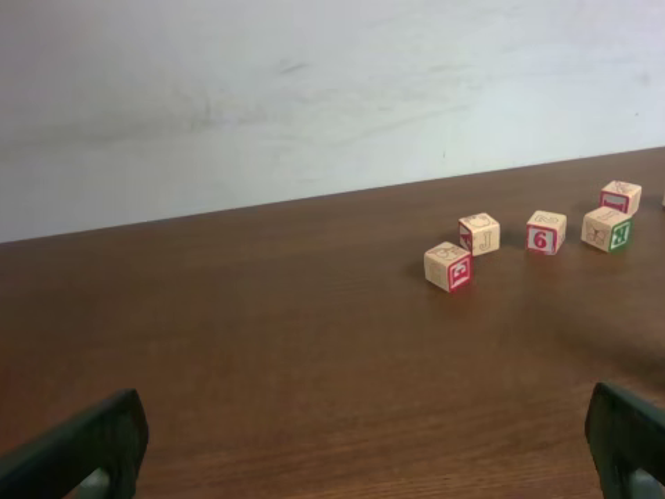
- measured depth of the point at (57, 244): 63.2cm
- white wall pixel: (341, 85)
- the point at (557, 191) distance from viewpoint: 53.1cm
